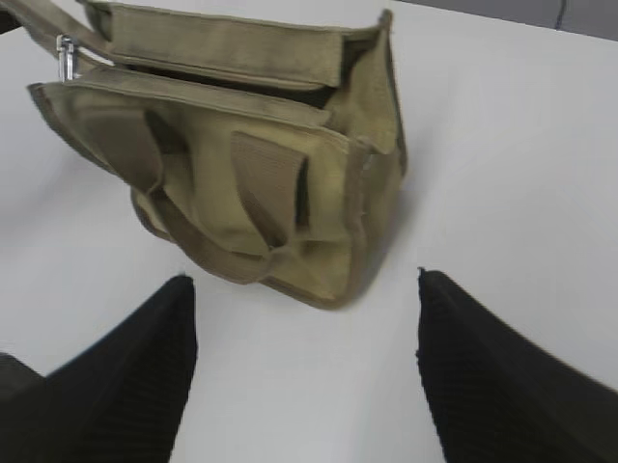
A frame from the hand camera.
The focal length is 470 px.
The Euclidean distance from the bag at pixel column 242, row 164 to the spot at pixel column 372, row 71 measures 10.4 centimeters.
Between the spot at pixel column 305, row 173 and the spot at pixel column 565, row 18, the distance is 40.1 centimeters.
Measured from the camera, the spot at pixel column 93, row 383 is 7.4 centimeters away.
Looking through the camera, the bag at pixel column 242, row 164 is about 30.7 centimeters away.
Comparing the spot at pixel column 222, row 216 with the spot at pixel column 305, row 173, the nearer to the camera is the spot at pixel column 305, row 173.
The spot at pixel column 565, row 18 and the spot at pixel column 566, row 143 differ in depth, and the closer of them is the spot at pixel column 566, row 143.
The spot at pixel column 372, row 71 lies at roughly 31.1 centimeters from the camera.
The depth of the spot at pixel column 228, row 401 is 37.5 centimeters.
